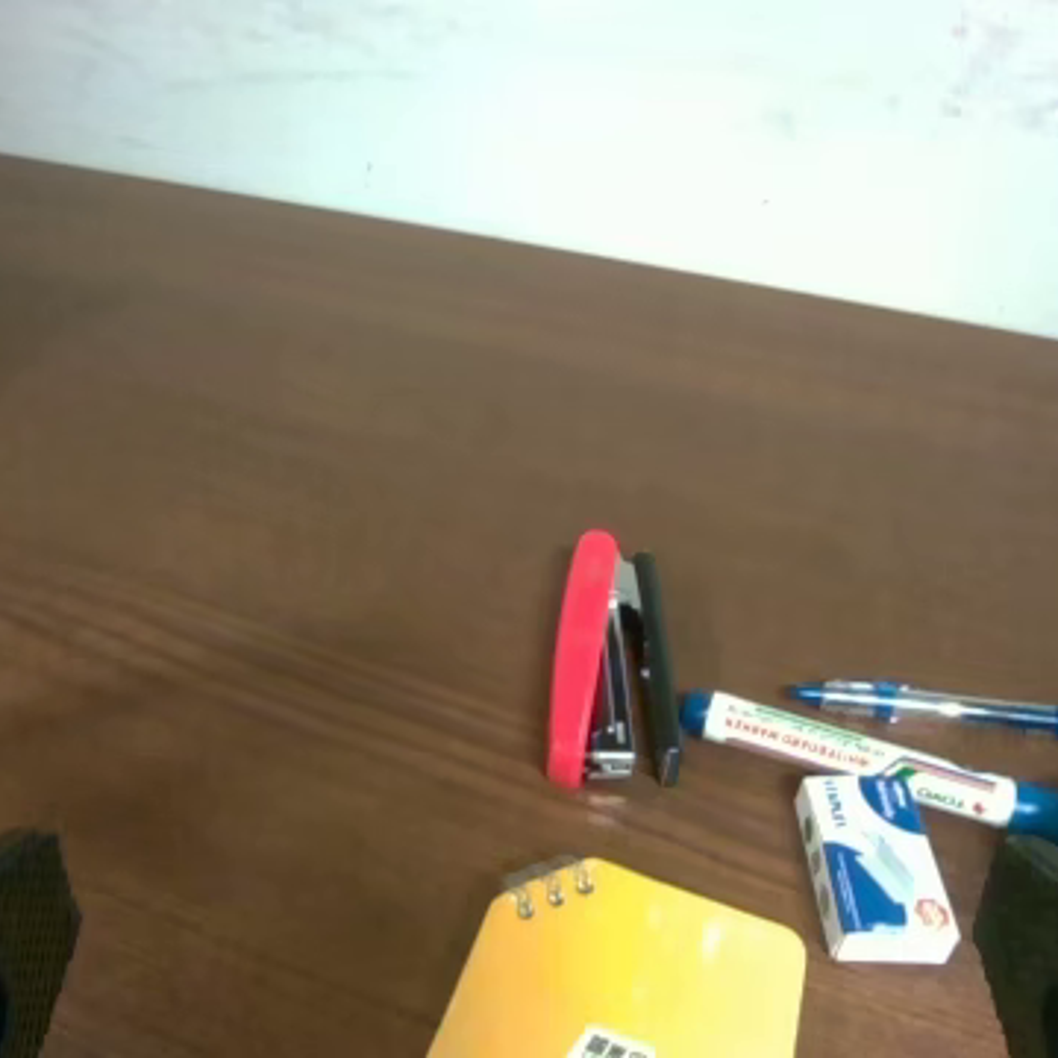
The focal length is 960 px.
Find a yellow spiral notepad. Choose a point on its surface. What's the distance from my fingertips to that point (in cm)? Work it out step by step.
Where the fingertips would meet: at (527, 876), depth ≈ 9.5 cm
Yellow spiral notepad: at (624, 985), depth ≈ 23.1 cm
Forward = object depth - fingertip depth = 23.1 - 9.5 = 13.6 cm
Right of the fingertips ≈ 2.3 cm
Down from the fingertips ≈ 7.7 cm
Distance = √(forward² + right² + down²) = √(13.6² + 2.3² + 7.7²) = 15.8 cm
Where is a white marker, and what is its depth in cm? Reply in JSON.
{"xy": [803, 739], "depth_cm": 29.5}
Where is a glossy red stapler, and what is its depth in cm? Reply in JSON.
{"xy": [598, 662], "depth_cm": 30.9}
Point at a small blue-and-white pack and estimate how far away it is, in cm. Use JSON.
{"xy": [874, 862], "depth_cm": 25.8}
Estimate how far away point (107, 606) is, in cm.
34.7
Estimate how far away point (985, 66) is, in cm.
49.8
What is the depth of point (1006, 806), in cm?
28.0
